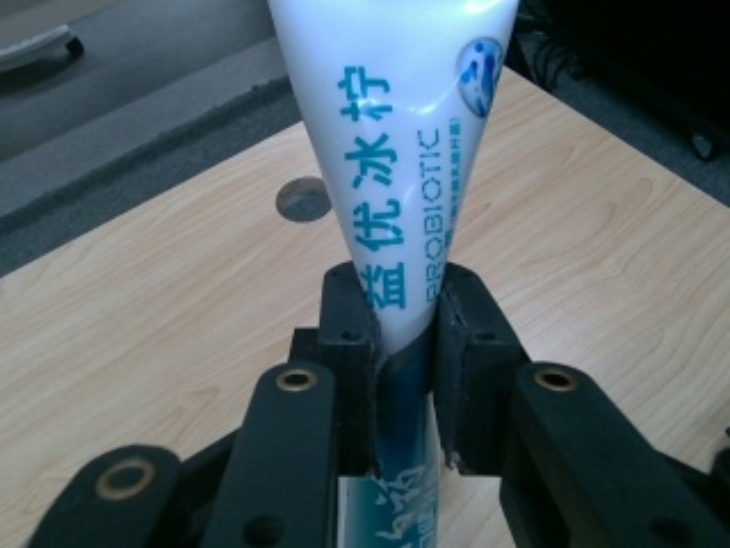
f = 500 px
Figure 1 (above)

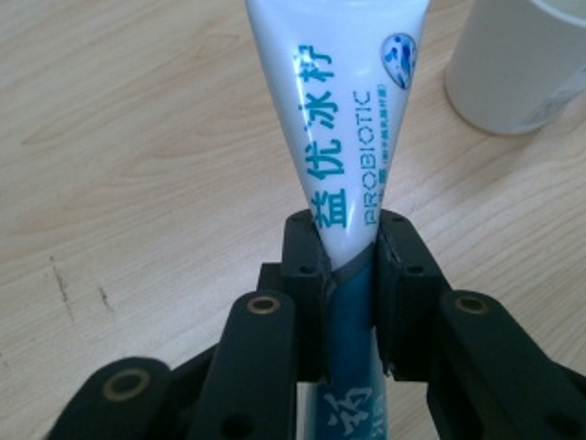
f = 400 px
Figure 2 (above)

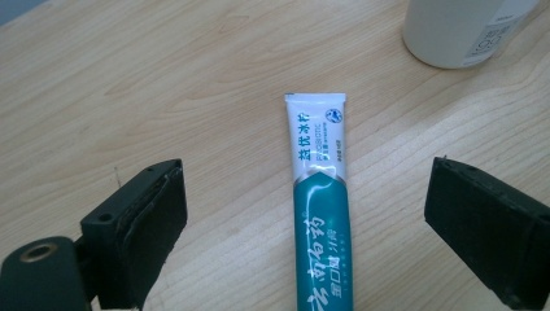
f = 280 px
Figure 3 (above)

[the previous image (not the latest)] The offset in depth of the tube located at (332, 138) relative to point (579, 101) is -15.6 centimetres.
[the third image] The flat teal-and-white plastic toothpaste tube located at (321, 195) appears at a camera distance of 17.8 centimetres.
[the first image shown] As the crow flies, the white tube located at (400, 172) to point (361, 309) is 2.5 centimetres.
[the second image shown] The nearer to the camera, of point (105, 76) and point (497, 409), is point (497, 409).
